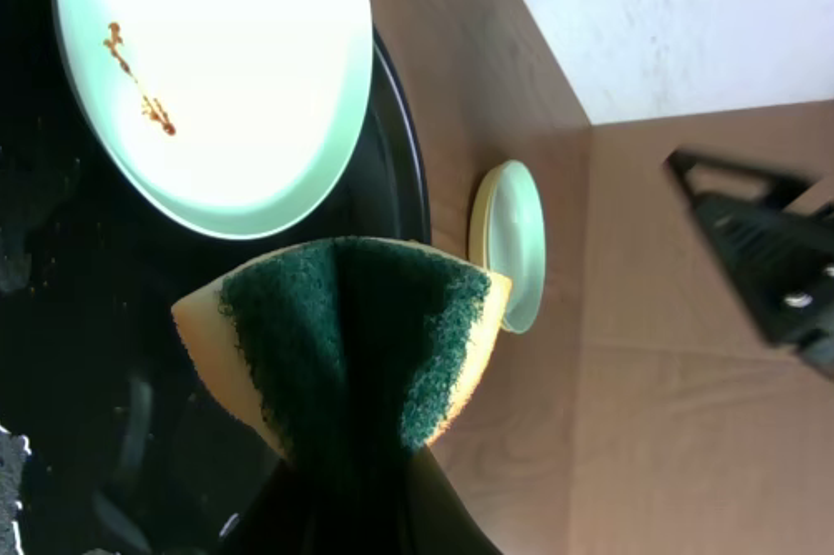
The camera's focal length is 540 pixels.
Toward the sponge, does the plate at pixel (220, 42) need to move up or down in the image?
down
Is the sponge narrow enough for a parallel gripper with a 0.7 inches stroke?
Nope.
Horizontal centring check: should the plate at pixel (220, 42) move left or right, with the camera held still?
right
Along the camera's depth axis, is the plate at pixel (220, 42) closer or farther than the sponge?
farther
